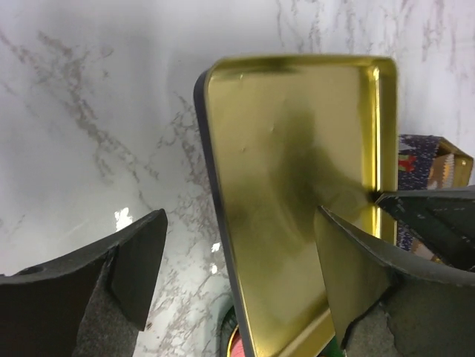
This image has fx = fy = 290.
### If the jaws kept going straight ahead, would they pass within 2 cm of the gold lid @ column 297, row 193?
No.

